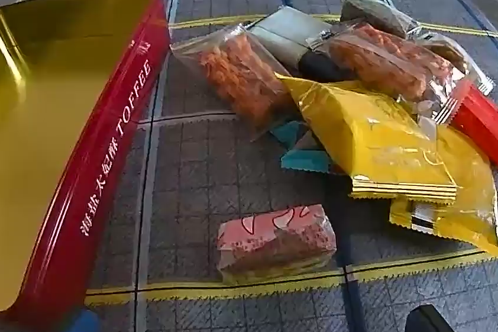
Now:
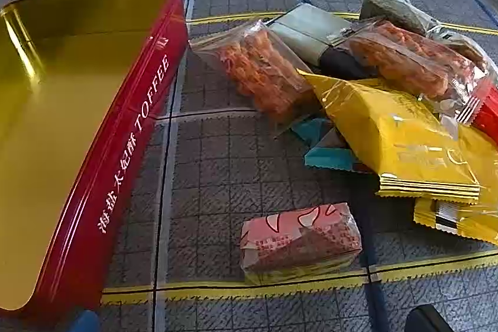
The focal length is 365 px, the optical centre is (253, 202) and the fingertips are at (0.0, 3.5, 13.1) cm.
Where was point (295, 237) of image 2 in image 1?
[270, 238]
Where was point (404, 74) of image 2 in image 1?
[381, 76]
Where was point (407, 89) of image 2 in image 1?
[384, 90]
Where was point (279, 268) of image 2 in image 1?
[255, 269]
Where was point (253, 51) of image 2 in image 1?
[232, 55]
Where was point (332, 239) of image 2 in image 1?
[305, 241]
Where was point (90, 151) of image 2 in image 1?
[72, 155]
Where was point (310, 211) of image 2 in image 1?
[284, 213]
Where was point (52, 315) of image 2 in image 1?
[39, 316]
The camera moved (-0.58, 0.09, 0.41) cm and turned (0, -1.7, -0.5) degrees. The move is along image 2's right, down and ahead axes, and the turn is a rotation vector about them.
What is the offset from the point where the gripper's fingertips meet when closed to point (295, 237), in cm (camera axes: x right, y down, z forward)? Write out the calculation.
Same point in image 1: (270, 238)
Lens distortion: too large to triangulate
Estimated depth ~ 14.6 cm
Right of the camera = (x - centre x) * depth / focal length = (295 - 253) * 14.6 / 365 = 1.7 cm
Down from the camera = (y - centre y) * depth / focal length = (237 - 202) * 14.6 / 365 = 1.4 cm
Offset = (right, down, depth) - fingertips = (1.7, 1.4, 14.6) - (0.0, 3.5, 13.1) = (1.7, -2.1, 1.5) cm
Between the fingers? no
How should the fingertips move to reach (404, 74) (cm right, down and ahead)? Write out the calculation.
Same point in image 1: (381, 76)
Lens distortion: too large to triangulate
Estimated depth ~ 19.4 cm
Right of the camera ~ 9.0 cm
Down from the camera ~ -7.6 cm
Offset = (right, down, depth) - fingertips = (9.0, -7.6, 19.4) - (0.0, 3.5, 13.1) = (9.0, -11.1, 6.3) cm
Between the fingers? no
